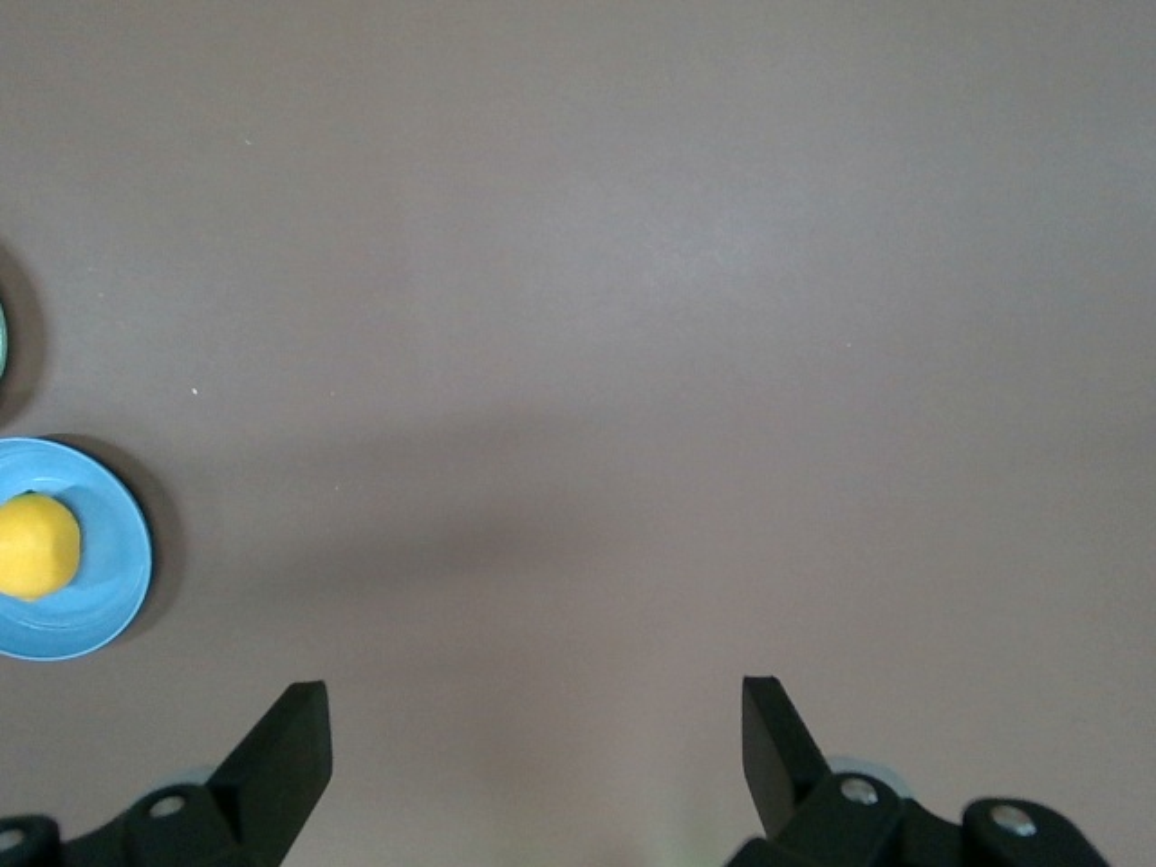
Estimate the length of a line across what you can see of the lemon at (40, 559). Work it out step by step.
Real size ≈ 8.5 cm
Endpoints: (40, 494), (40, 596)
Size in the image = 596 - 494 = 102 px
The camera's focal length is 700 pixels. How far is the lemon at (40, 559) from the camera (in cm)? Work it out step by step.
Depth = focal length · real size / size in the image = 700 · 8.5 / 102 = 58.3 cm
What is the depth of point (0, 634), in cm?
60.6
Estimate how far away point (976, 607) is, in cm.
62.8
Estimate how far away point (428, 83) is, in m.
0.552
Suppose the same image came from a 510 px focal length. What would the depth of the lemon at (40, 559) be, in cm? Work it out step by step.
Depth = focal length · real size / size in the image = 510 · 8.5 / 102 = 42.5 cm
